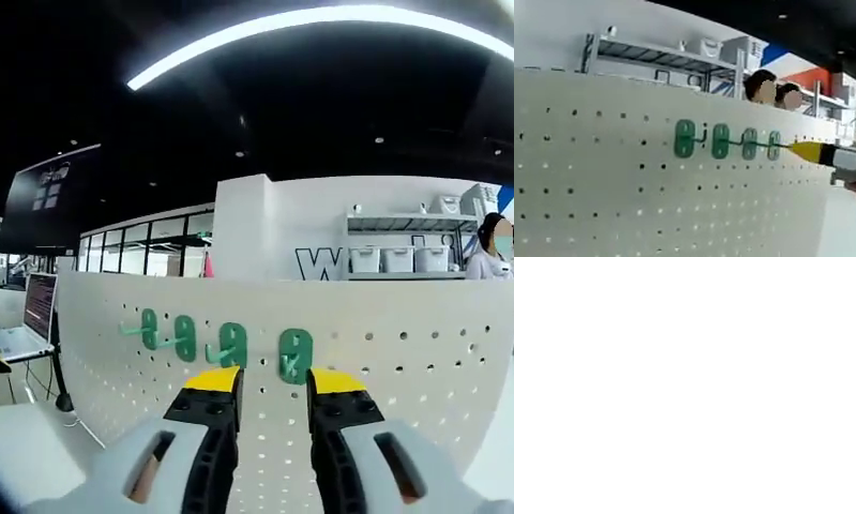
Q1. Which is at less depth: the white pegboard mounting plate seen at 556,200 or pixel 744,118? Format: JSON
A1. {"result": "white pegboard mounting plate seen at 556,200"}

Q2. Which is at less depth: pixel 787,36 or pixel 741,7? Format: JSON
A2. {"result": "pixel 741,7"}

Q3. Which is at less depth: pixel 802,81 or pixel 559,52? Format: JSON
A3. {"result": "pixel 559,52"}

Q4. Which is at less depth: pixel 640,109 or pixel 813,60? Format: JSON
A4. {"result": "pixel 640,109"}

Q5. Estimate the distance that separates pixel 559,52 and the white pegboard mounting plate seen at 556,200. I need it in feet. Format: JSON
A5. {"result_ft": 8.7}

Q6. Let me check the distance from pixel 744,118 to pixel 802,81. I need it in feet. Format: JSON
A6. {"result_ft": 14.7}

